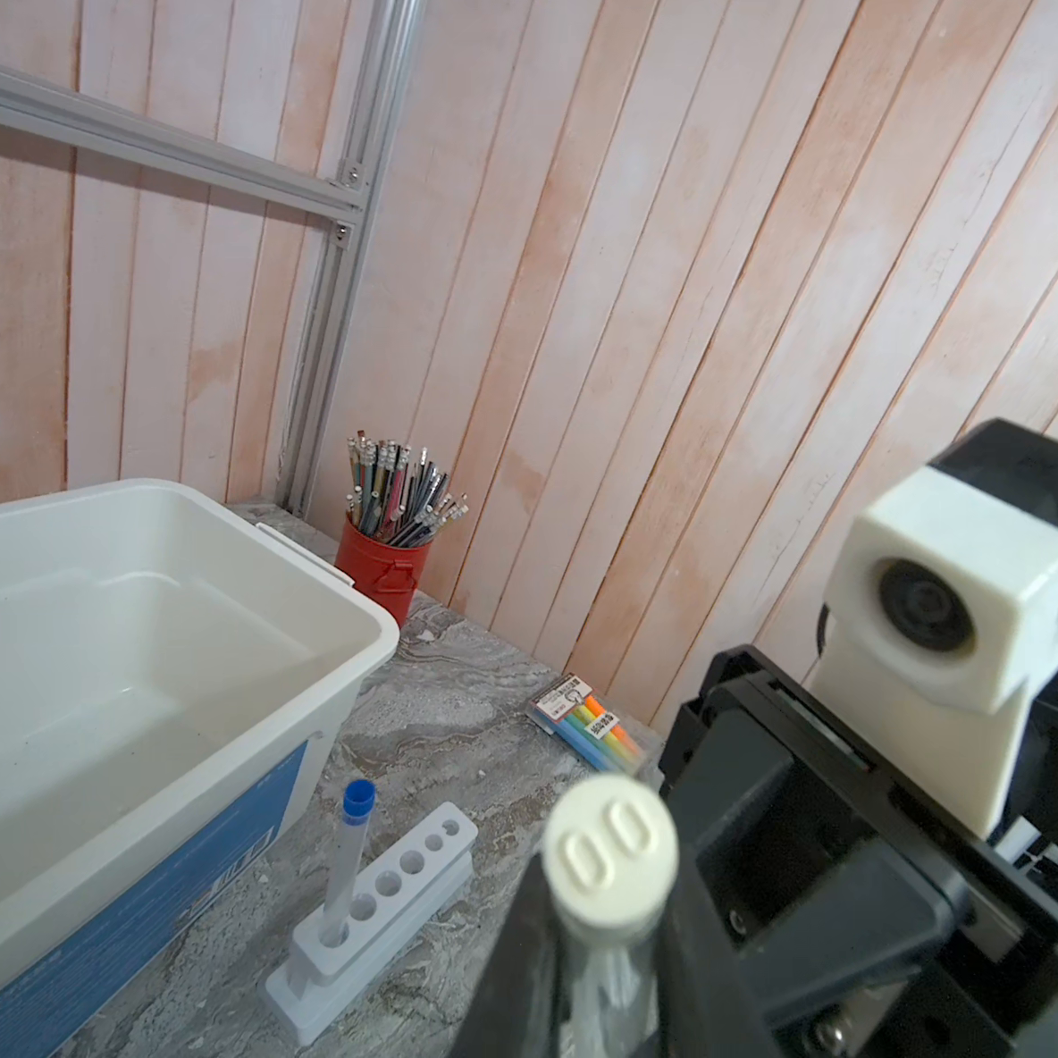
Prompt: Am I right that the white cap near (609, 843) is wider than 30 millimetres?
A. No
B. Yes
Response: A. No

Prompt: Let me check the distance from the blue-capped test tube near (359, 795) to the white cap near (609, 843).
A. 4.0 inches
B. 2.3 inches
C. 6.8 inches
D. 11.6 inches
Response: D. 11.6 inches

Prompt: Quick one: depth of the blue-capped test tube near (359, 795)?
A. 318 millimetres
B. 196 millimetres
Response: A. 318 millimetres

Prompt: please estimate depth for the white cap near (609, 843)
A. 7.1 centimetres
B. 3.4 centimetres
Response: A. 7.1 centimetres

